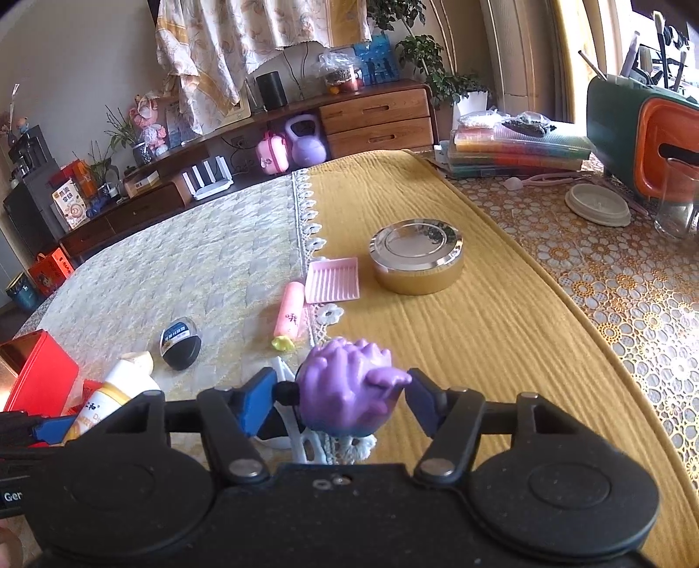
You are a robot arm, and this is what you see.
Q: Tell me how wide the round tin at (416, 255) is. In inches, please. Round it.
A: Somewhere near 3 inches.
Q: How far does the yellow runner at (501, 334) lie from the point of view of this shot? In inches, please. Round it.
A: The camera is 8 inches from the yellow runner at (501, 334).
Q: Which one is more distant from the lens: the purple flower-shaped toy at (350, 387) or the round tin at (416, 255)?
A: The round tin.
